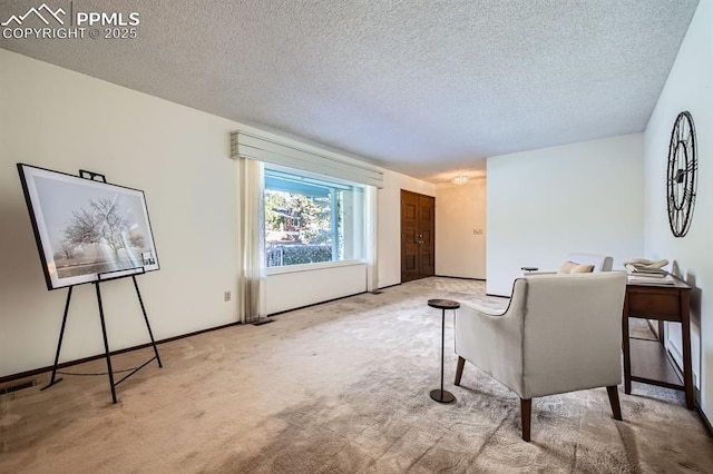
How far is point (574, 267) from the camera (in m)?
3.146
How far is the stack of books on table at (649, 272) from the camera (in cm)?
227.3
